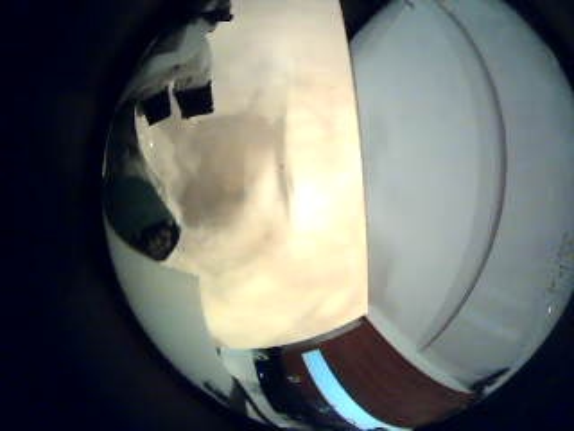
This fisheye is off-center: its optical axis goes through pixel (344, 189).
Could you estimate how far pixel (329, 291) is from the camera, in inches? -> About 7 in
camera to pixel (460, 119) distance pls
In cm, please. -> About 7 cm
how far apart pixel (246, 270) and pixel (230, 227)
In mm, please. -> About 58 mm
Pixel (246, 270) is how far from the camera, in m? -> About 0.12 m
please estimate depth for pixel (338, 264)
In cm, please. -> About 18 cm
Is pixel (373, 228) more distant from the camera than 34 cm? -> No
